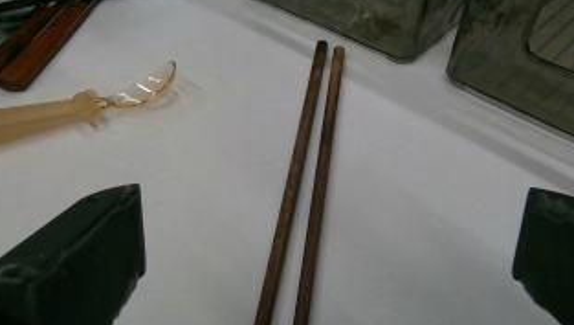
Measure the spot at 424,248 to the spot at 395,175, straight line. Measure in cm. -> 3.8 centimetres.
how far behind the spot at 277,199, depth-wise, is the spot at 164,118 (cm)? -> 4.3 centimetres.
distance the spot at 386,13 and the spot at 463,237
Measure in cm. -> 13.2 centimetres.
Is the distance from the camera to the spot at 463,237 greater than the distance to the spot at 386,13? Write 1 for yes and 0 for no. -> 0
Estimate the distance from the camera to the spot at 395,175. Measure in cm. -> 18.2 centimetres.
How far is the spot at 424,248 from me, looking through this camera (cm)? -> 15.7 centimetres.
